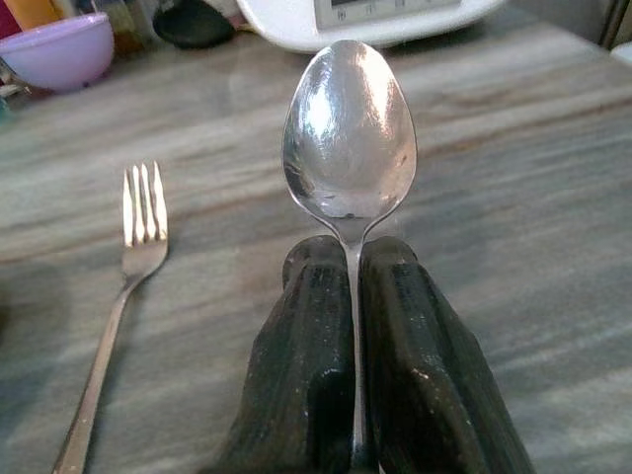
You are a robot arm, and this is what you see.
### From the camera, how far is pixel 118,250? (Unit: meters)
0.184m

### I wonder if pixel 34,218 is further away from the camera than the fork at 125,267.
yes

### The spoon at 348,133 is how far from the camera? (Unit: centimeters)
12.0cm

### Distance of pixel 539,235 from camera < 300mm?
yes

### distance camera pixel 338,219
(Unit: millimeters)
119mm

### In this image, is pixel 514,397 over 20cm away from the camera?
no

